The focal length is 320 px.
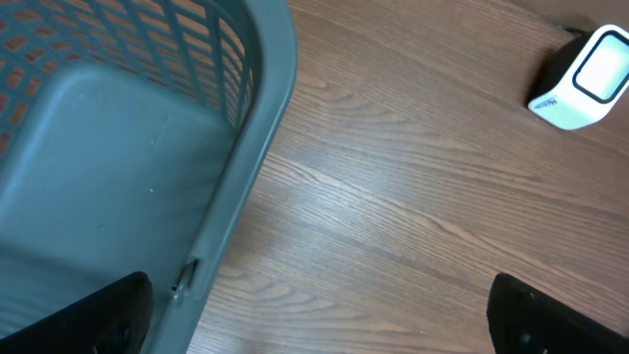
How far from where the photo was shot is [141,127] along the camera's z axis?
0.397m

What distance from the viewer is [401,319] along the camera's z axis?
449 millimetres

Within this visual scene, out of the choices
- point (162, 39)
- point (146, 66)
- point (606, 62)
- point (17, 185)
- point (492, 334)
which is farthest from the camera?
point (606, 62)

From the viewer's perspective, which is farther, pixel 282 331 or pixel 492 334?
pixel 282 331

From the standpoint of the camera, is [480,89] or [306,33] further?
[480,89]

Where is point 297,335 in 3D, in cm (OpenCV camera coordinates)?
(-2.5, 21.0, 42.5)

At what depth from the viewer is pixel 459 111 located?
0.485 m

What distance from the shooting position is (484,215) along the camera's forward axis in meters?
0.480

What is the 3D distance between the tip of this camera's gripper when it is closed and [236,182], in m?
0.076

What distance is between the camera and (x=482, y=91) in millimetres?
494

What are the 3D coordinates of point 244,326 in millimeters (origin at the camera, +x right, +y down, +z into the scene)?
(-94, 194, 414)

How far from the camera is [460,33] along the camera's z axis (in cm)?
49.4

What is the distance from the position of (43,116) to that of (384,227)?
45.3 centimetres

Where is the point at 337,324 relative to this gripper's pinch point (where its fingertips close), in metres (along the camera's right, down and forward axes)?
(0.030, 0.165, 0.339)

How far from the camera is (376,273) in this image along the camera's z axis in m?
0.447

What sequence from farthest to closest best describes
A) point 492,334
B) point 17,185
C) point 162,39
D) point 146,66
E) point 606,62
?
point 606,62
point 17,185
point 146,66
point 162,39
point 492,334

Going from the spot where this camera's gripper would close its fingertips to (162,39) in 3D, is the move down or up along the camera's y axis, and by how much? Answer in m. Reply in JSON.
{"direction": "up", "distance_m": 0.149}

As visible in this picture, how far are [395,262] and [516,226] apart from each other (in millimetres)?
204

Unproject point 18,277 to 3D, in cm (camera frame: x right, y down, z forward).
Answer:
(-34.1, 11.4, 36.2)

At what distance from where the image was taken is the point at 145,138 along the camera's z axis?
1.304 ft

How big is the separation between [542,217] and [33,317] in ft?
2.277

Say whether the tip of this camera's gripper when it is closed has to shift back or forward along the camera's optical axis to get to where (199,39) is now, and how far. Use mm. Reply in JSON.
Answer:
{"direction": "forward", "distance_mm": 143}

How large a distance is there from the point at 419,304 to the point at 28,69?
0.550m

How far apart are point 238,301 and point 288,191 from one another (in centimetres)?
15.8

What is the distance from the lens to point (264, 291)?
16.58 inches

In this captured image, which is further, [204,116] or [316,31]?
[316,31]

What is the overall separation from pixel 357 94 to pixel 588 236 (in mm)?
438
